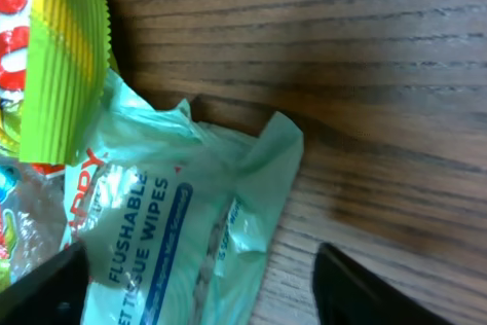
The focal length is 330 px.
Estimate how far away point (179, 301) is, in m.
0.095
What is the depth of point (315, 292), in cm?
9.3
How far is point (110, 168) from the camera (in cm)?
9.8
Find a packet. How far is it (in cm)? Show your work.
Location: (178, 184)
Opposite edges: (65, 188), (269, 241)
Size in pixels = sqrt((269 - 65)^2 + (241 - 188)^2) = 211 px
Physical size ≈ 6.8 cm
Distance from the camera = focal length * physical size / size in pixels = 330 * 6.8 / 211 = 10.6 cm
